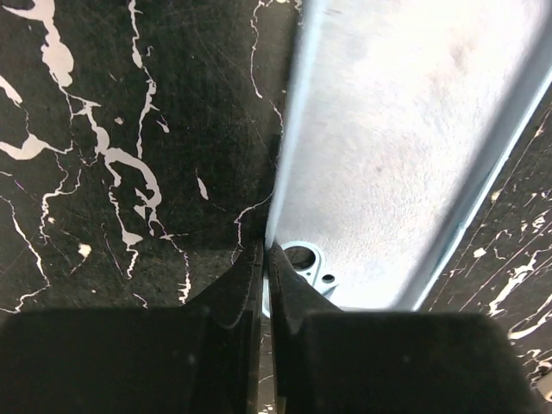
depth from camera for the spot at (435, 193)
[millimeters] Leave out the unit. 146
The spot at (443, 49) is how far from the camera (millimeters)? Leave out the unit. 111
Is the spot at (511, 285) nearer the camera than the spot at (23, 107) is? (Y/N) N
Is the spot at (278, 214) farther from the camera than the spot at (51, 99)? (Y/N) Y
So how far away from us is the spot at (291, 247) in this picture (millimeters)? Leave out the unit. 156
